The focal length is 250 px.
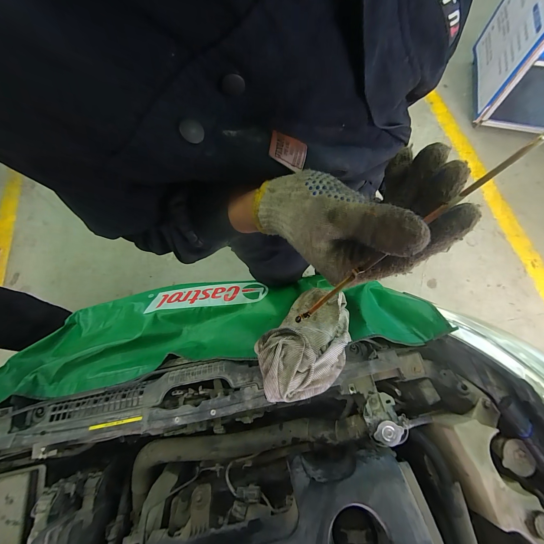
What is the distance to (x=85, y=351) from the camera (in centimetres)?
69.5

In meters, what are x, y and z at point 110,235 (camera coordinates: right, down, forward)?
(-0.219, -0.050, 0.345)

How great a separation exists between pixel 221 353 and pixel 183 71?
0.565 m

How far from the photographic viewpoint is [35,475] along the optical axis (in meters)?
0.532

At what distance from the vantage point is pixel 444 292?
4.789 ft

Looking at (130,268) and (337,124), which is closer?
(337,124)

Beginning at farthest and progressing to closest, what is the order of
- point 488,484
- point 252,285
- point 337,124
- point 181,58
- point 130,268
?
point 130,268 → point 252,285 → point 488,484 → point 337,124 → point 181,58

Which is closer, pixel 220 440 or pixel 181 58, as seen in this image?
pixel 181 58

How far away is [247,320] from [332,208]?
622mm

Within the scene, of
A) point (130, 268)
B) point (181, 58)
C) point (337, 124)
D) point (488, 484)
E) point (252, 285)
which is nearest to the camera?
point (181, 58)

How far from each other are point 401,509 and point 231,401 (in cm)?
34.8

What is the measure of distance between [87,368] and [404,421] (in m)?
0.767

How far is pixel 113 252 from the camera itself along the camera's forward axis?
1592 mm

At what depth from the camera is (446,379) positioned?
57.4cm

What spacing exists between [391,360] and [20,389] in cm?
86.2

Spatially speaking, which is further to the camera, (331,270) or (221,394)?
(221,394)

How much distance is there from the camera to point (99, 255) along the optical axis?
159.0cm

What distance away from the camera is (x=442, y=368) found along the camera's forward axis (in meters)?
0.585

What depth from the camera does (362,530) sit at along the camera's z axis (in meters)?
0.434

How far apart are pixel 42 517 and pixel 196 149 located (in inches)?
28.98

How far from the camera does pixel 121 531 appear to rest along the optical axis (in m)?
0.552

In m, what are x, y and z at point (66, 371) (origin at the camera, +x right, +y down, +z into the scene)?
(-0.528, 0.255, 0.655)

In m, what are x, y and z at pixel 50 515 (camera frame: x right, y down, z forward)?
(-0.424, 0.467, 0.488)
